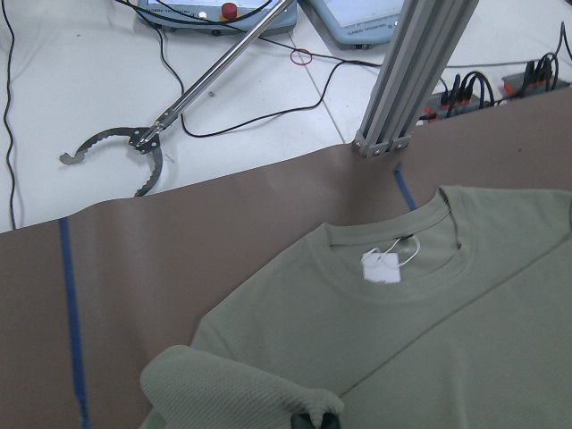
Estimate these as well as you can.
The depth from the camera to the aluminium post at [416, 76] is 43.4 centimeters.
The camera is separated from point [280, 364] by 41.6 centimeters.
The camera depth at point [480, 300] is 46.2 centimeters.
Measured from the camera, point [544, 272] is 48.4 centimeters away.
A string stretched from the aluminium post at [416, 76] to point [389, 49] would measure 4.1 centimeters.
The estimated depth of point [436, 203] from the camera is 52.0 centimeters.
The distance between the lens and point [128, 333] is 42.0 centimeters.
